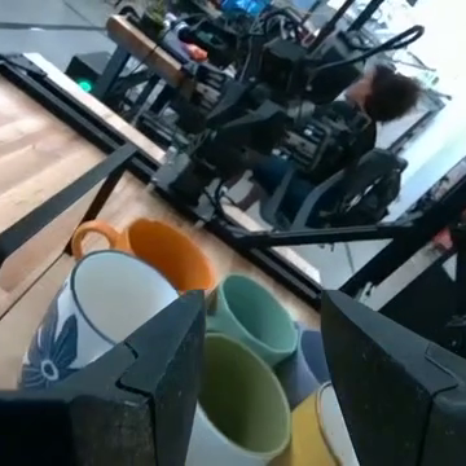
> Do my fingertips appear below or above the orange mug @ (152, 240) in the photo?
In the photo, the fingertips are below the orange mug @ (152, 240).
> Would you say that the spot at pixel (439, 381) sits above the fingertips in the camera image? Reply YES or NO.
NO.
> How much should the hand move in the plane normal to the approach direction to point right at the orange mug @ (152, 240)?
Aligning the claw with the orange mug @ (152, 240) in the gripper's frame takes 3.2 inches to the left and 3.0 inches down.
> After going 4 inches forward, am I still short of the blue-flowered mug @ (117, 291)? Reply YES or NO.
YES.
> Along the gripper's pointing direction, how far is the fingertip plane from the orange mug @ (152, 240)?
The approach depth from the fingertips to the orange mug @ (152, 240) is about 10.1 inches.
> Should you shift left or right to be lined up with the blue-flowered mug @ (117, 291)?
With respect to the fingers, the blue-flowered mug @ (117, 291) is located on the left.
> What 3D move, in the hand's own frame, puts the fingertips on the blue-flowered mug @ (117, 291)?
The TCP reaches the blue-flowered mug @ (117, 291) after a tool-frame translation of 3.4 inches to the left, 2.9 inches down and 5.9 inches forward.
